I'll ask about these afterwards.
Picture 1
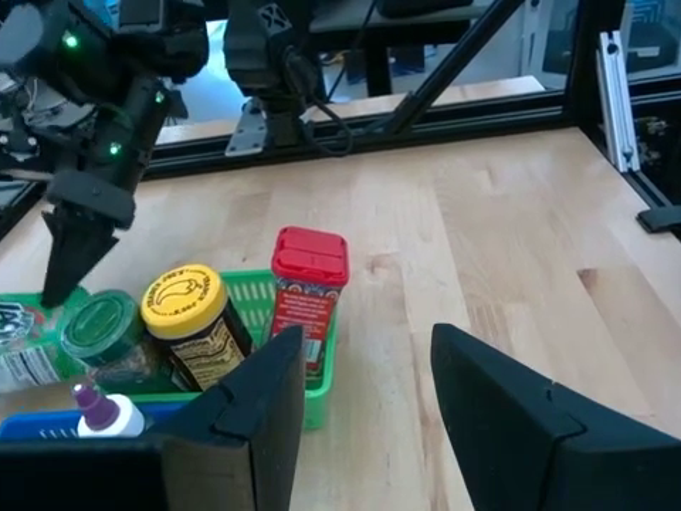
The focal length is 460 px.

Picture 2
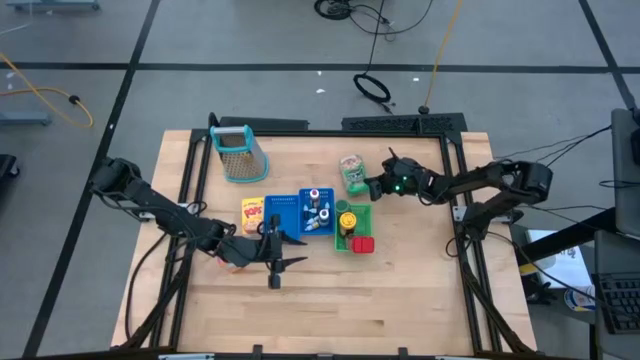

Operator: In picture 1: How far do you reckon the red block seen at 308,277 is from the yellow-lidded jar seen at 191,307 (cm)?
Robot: Roughly 6.8 centimetres
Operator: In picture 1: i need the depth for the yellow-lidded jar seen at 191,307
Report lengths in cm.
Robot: Roughly 24.9 centimetres
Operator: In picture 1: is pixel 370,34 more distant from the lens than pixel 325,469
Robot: Yes
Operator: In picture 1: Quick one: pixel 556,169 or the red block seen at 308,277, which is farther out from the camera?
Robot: Pixel 556,169
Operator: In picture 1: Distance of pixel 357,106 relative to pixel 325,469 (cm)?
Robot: Roughly 53.2 centimetres
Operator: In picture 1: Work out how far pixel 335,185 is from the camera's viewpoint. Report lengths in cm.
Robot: Roughly 53.6 centimetres
